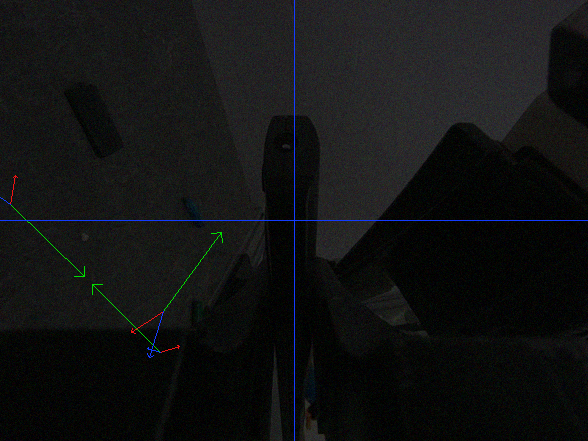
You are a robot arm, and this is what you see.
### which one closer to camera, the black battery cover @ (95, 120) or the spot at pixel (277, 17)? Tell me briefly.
The nearer one is the black battery cover @ (95, 120).

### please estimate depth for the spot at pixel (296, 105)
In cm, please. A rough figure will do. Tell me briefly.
Approximately 70 cm.

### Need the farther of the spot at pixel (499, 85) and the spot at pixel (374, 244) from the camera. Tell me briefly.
The spot at pixel (499, 85) is farther.

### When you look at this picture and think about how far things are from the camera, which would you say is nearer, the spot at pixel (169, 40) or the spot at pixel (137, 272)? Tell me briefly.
The spot at pixel (137, 272) is in front.

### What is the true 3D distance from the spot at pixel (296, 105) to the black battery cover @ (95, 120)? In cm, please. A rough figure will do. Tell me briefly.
Approximately 46 cm.

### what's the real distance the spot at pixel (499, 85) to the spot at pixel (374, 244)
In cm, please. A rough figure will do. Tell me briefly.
The distance is about 67 cm.

